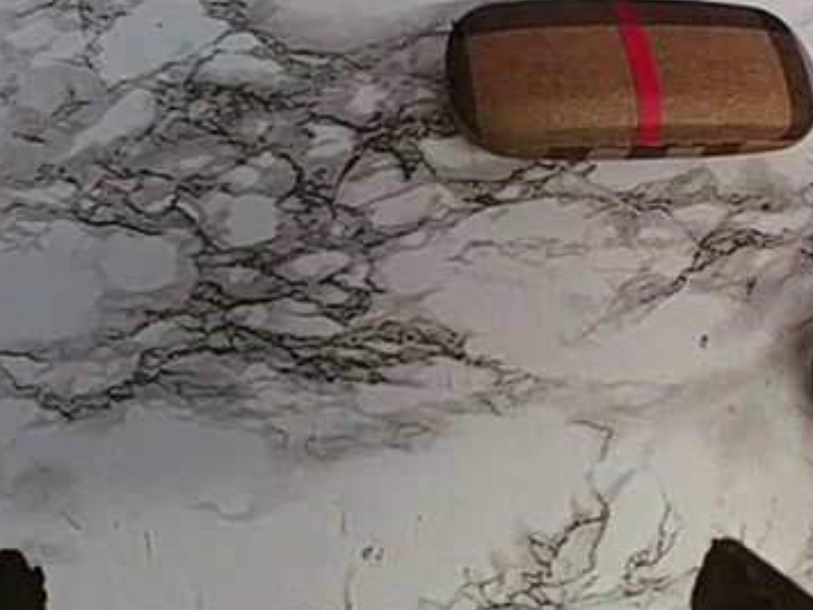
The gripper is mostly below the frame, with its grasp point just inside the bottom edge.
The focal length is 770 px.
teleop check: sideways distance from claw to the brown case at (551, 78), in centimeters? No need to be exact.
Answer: Around 7cm to the right.
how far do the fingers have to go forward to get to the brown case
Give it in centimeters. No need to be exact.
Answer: Estimated 20cm.
